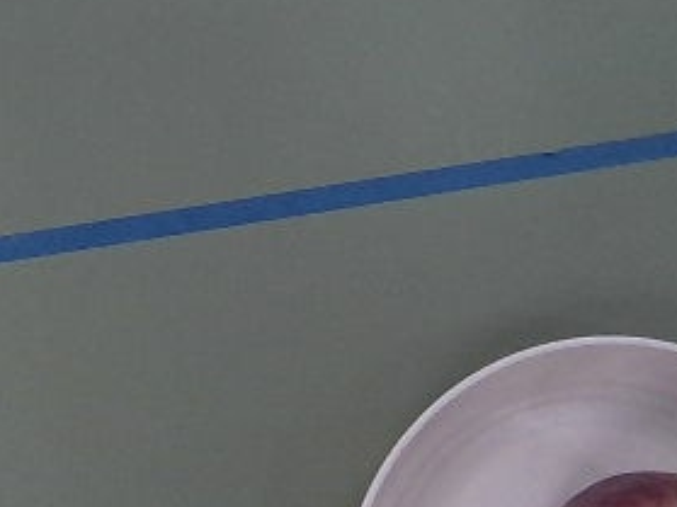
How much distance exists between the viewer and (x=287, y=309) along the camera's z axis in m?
0.422

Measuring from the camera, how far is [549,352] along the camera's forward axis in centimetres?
40.9

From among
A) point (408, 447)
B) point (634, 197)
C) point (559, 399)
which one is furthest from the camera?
point (634, 197)

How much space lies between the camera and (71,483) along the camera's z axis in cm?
39.8

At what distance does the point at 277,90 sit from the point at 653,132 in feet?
0.487

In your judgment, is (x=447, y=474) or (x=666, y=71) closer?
(x=447, y=474)

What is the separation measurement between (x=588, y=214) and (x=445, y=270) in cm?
6.1

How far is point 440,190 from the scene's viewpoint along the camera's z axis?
440 millimetres

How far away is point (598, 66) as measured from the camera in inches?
18.08

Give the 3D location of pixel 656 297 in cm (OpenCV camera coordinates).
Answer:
(12.1, 1.7, 44.5)

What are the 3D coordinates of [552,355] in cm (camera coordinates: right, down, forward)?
(7.6, 3.7, 41.0)

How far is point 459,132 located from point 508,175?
2.5cm

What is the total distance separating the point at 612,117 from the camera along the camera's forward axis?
1.496 feet

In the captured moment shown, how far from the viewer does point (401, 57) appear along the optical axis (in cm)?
44.8

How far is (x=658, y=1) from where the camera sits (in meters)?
0.468

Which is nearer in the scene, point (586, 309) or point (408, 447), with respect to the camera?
point (408, 447)

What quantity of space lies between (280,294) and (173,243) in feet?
0.146

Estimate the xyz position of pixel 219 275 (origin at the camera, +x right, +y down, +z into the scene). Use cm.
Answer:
(-4.5, 0.8, 42.1)

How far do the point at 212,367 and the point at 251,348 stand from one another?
1.6 centimetres

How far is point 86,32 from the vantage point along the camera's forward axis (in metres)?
0.430

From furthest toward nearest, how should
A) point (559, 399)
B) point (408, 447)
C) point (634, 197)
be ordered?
point (634, 197) > point (559, 399) > point (408, 447)

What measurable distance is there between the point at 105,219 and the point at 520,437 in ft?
0.571
